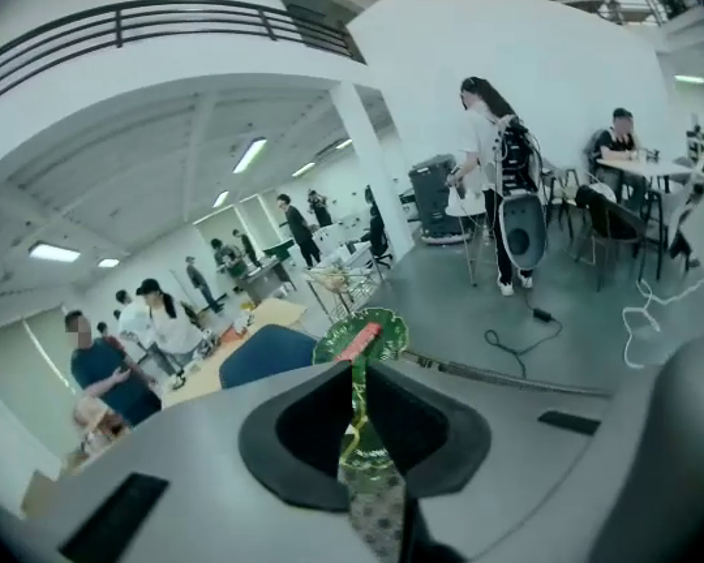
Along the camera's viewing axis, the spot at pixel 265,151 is 349.5 cm out.
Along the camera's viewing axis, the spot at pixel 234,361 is 62.5 cm out.
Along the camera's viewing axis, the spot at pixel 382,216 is 256.4 cm out.
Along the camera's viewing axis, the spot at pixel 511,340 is 104.1 cm out.
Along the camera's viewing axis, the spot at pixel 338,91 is 176.5 cm out.
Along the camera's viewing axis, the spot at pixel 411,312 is 169.4 cm out.
